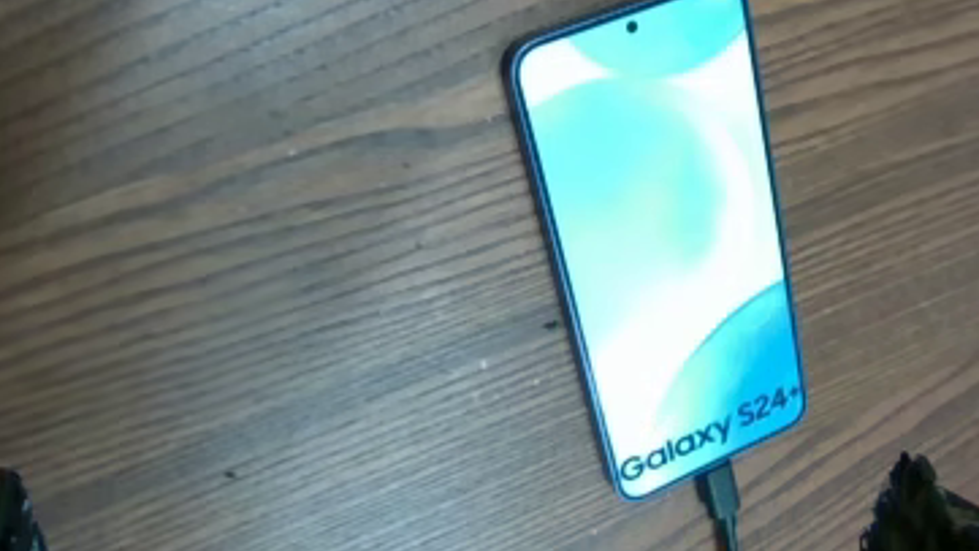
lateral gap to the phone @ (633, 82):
4.7cm to the right
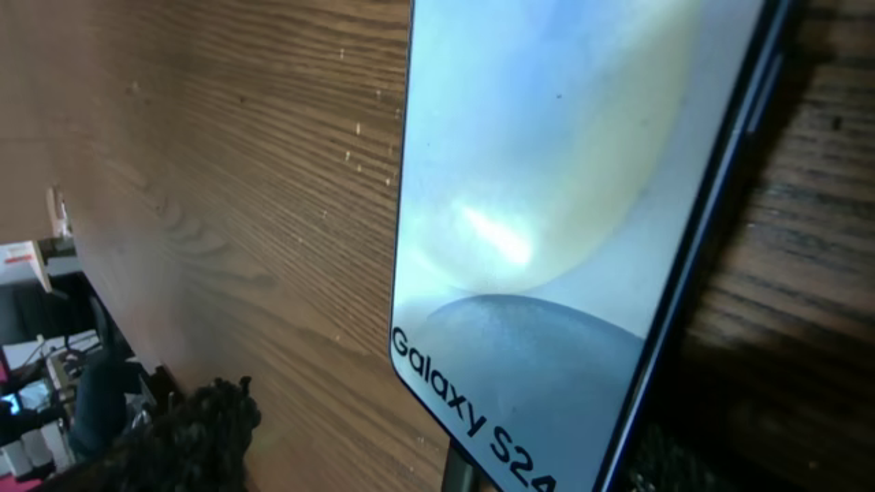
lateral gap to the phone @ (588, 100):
2.5cm to the right
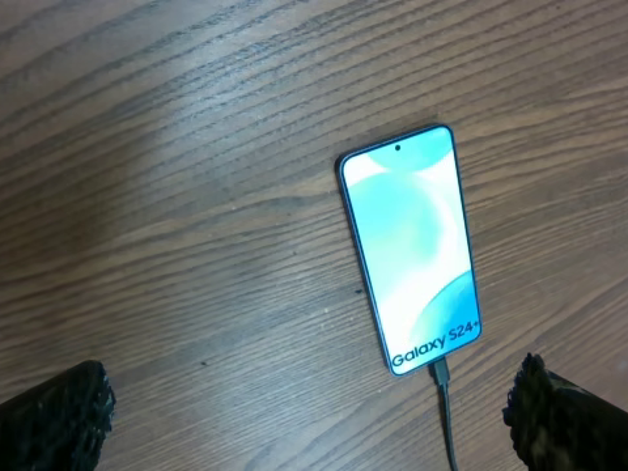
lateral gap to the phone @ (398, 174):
4.7cm to the right
